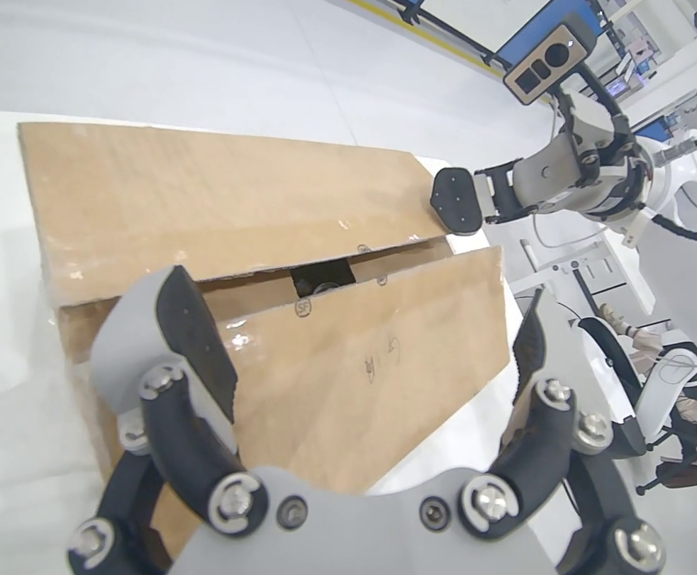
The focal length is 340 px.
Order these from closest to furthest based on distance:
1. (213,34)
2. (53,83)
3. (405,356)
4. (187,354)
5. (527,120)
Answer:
(187,354), (405,356), (53,83), (213,34), (527,120)

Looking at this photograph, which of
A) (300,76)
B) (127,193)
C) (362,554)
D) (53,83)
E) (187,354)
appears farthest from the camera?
(300,76)

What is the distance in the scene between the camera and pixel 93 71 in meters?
1.029

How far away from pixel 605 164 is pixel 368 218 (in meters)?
0.171

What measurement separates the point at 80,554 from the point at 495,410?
22.95 inches

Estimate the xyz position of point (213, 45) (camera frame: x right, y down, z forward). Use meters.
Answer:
(-0.567, -1.013, 1.362)

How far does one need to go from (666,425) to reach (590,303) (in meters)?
1.046

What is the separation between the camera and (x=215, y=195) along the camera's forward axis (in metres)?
0.200

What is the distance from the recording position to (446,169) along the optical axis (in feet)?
0.912

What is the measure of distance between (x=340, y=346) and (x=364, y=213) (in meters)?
0.108

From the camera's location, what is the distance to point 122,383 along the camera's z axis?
0.081 meters

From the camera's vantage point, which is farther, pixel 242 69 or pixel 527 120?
pixel 527 120

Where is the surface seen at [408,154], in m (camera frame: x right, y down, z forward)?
(0.064, -0.141, 0.353)

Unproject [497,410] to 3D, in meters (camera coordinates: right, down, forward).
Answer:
(0.244, 0.202, 0.548)

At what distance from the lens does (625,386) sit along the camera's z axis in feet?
5.518

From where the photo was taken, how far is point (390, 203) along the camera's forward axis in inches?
11.35

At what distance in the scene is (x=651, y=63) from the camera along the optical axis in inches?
200.53

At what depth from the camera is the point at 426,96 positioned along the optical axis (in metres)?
2.411

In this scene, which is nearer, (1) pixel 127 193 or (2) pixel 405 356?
(1) pixel 127 193

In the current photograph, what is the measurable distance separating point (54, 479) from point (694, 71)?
8.176 meters

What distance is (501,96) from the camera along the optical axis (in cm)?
353.0

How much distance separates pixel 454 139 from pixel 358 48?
0.911m

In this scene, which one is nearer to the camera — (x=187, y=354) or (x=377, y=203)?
(x=187, y=354)
